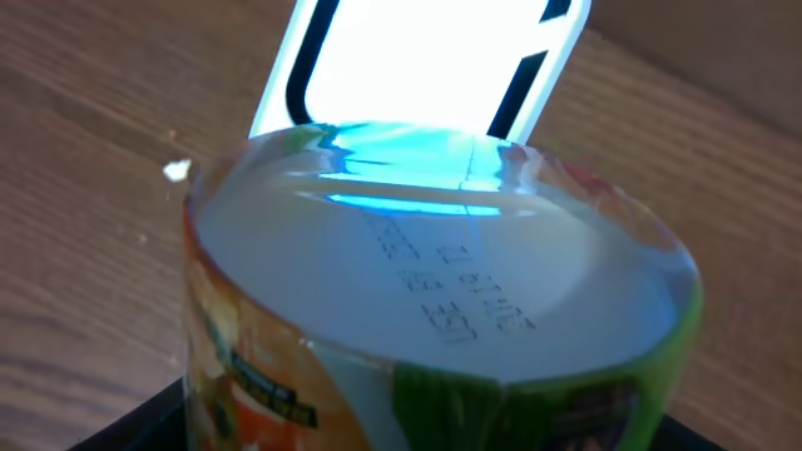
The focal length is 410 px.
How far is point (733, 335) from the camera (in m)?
0.21
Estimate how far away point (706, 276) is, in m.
0.21
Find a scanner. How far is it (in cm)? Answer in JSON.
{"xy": [426, 63], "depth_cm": 13.0}
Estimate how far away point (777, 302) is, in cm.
21.1
